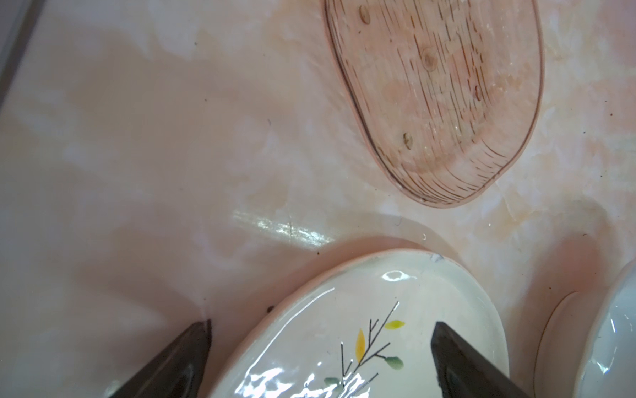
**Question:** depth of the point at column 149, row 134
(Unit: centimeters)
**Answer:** 8.8 cm.

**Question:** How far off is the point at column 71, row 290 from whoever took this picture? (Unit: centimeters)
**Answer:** 8.2 cm.

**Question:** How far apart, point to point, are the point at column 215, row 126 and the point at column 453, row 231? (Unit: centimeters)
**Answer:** 14.9 cm.

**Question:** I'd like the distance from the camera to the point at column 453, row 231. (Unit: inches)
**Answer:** 6.1 in.

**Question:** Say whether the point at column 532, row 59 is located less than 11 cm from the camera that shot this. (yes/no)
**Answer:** No.

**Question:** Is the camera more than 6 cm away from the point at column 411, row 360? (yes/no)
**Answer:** Yes.

